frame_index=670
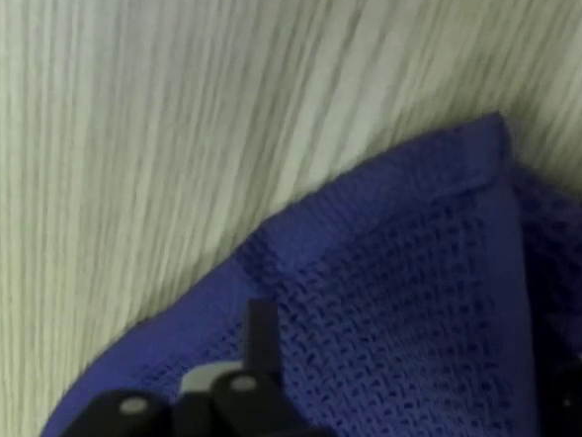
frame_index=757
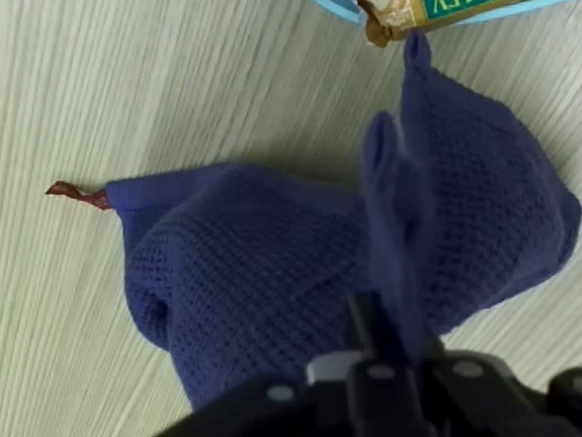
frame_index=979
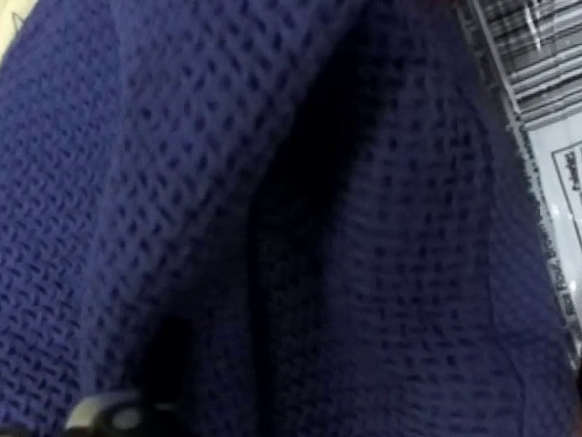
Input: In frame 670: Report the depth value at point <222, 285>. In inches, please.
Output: 7.6
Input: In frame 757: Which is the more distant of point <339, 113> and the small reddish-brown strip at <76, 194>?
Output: small reddish-brown strip at <76, 194>
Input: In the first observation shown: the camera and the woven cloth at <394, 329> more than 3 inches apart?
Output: Yes.
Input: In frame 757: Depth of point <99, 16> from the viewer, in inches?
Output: 14.6
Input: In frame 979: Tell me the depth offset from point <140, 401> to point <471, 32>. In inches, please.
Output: 2.0
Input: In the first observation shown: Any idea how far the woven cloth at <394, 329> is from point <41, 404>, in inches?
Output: 6.1
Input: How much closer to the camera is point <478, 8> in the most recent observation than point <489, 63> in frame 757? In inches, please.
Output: 6.8
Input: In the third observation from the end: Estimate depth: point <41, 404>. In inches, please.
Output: 10.3
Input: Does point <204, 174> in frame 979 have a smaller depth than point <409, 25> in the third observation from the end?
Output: Yes.
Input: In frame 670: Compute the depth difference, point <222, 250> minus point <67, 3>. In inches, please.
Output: 1.2
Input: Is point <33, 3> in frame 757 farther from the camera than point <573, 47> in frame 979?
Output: Yes.
